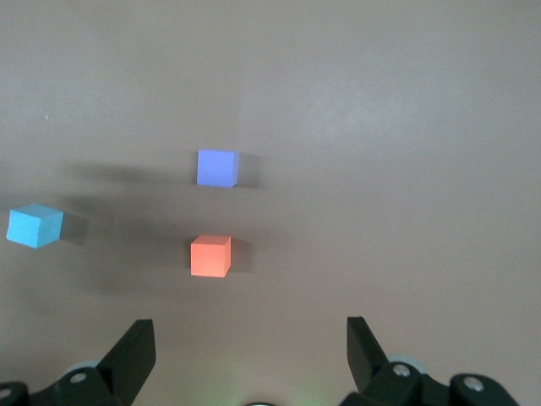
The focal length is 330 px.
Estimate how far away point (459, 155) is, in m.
0.580
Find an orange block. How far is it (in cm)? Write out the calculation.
Location: (211, 249)
Edge pixels: (210, 276), (211, 235)
Size in the image = √((211 - 210)² + (276 - 235)²) = 41 px
Real size ≈ 7.6 cm
Distance = focal length × real size / size in the image = 330 × 7.6 / 41 = 61.2 cm
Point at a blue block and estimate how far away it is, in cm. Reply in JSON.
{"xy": [35, 227], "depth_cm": 59.8}
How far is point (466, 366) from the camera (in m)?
0.658
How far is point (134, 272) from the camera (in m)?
0.673
